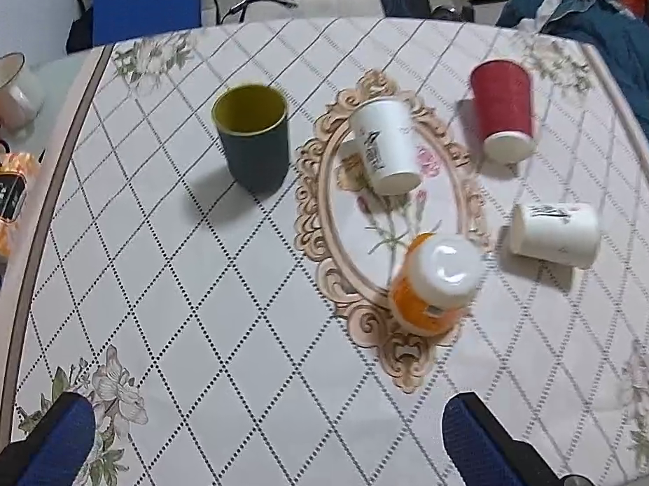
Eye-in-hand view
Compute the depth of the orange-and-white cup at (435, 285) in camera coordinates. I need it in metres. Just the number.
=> 0.320
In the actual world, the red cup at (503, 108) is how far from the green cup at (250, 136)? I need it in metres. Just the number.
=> 0.299
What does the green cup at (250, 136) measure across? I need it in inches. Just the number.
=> 2.6
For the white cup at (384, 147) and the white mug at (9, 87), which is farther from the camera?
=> white mug
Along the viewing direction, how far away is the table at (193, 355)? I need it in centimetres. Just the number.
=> 40.9
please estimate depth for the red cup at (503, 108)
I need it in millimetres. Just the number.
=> 419
